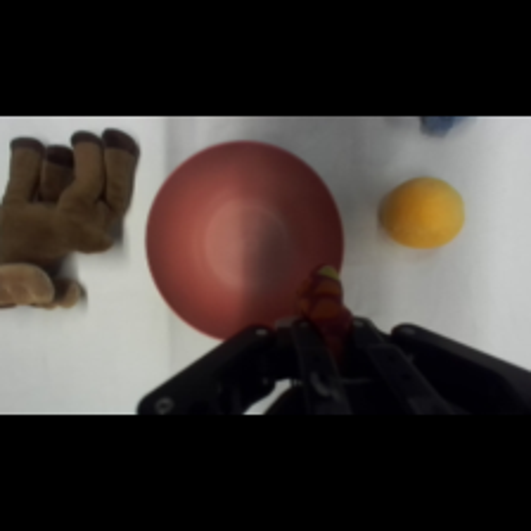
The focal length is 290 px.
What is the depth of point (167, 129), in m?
0.30
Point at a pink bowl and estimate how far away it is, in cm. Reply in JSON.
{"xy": [238, 238], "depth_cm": 30.6}
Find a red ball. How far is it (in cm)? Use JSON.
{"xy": [323, 295], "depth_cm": 12.8}
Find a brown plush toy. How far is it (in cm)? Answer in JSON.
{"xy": [60, 219], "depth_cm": 26.8}
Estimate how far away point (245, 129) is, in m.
0.30
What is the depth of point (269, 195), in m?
0.29
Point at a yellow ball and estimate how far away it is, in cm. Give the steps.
Pixel: (420, 212)
Opposite edges: (421, 178), (421, 247)
Size in the image = 247 - 178 = 69 px
Real size: about 6.0 cm
Depth = focal length * real size / size in the image = 290 * 6.0 / 69 = 25.2 cm
